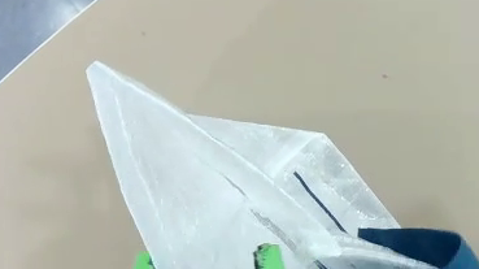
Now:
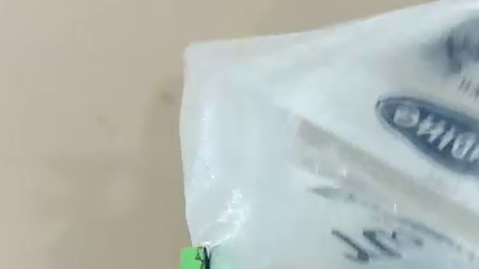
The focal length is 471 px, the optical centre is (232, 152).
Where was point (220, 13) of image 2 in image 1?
[95, 255]
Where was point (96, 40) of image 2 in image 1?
out of view
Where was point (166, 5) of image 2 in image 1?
[40, 249]
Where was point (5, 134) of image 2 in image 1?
out of view
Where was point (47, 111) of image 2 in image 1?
out of view
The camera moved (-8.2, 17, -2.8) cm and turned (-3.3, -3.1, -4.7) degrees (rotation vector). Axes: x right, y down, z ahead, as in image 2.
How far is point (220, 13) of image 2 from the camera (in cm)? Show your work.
Match in image 1: (95, 255)
Lens distortion: too large to triangulate
Depth by eye ≈ 39.0 cm
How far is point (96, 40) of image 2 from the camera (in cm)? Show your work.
Match in image 1: out of view, so can't triangulate
Depth by eye ≈ 38.5 cm
